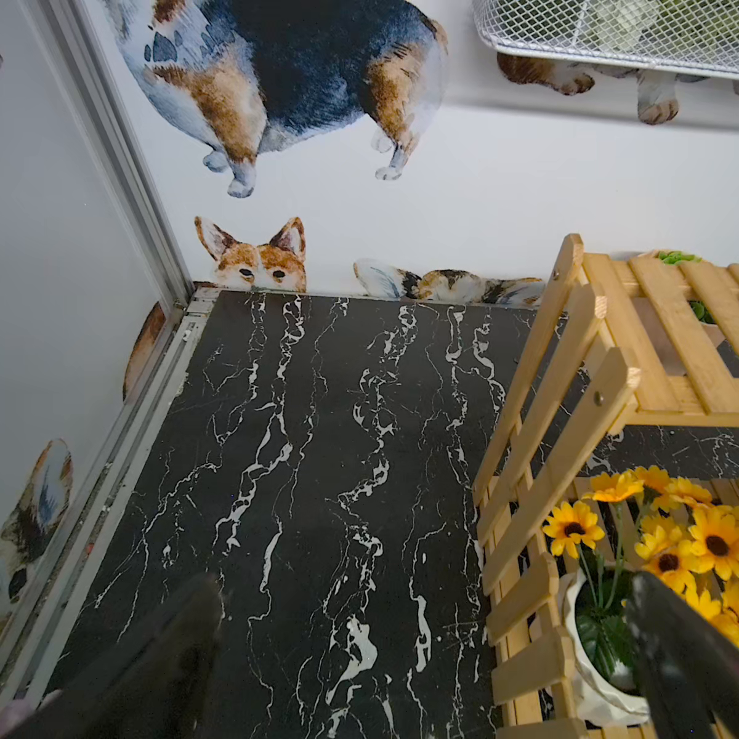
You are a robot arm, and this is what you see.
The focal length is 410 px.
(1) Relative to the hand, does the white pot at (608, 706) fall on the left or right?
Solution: Right.
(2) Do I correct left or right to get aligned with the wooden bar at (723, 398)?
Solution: Right.
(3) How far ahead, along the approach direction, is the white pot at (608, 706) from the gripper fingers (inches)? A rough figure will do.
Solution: 3 inches.
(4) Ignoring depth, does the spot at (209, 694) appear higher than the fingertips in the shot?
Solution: No.
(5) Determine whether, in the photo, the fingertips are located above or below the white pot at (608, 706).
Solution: Above.
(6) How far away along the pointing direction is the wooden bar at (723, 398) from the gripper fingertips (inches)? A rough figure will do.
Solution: 3 inches.
